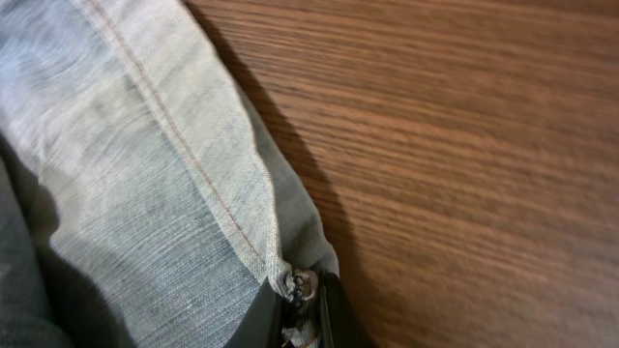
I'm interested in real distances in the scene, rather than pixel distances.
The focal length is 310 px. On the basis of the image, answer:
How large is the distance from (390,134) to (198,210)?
73 mm

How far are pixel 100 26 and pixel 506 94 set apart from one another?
165mm

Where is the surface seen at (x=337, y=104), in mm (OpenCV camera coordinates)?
(10, -23, 109)

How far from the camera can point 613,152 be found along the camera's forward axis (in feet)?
0.291

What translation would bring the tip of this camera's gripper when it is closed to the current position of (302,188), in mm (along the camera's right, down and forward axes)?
(-1, -29, 11)

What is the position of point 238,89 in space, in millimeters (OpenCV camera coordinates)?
(-25, -31, 116)

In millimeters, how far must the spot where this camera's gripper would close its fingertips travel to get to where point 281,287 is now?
13

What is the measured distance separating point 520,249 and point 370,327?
0.050 metres

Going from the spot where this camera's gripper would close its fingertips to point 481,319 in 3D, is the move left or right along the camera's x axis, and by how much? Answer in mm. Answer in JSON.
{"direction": "right", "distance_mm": 52}

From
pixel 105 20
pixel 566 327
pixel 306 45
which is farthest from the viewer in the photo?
pixel 105 20

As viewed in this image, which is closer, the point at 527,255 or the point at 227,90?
the point at 527,255

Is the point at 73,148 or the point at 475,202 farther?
the point at 73,148

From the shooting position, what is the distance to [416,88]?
0.103m

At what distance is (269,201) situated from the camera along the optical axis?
10.4 cm

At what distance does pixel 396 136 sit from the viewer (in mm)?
103

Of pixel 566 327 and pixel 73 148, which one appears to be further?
pixel 73 148

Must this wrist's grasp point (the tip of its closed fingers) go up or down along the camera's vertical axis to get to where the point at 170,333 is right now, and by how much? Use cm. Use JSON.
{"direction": "down", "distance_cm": 2.2}

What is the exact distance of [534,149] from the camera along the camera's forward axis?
0.093m

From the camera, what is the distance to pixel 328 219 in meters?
0.105

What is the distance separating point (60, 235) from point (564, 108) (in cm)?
18.6

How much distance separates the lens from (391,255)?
0.099m

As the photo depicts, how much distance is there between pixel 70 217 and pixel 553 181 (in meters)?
0.175

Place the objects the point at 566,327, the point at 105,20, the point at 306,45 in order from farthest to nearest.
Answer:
the point at 105,20 > the point at 306,45 > the point at 566,327

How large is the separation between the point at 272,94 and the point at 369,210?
2.13 inches

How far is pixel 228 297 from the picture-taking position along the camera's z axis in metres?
0.106

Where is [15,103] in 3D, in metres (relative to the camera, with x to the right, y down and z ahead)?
(-0.135, -0.032, 0.144)

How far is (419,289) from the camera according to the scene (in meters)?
0.096
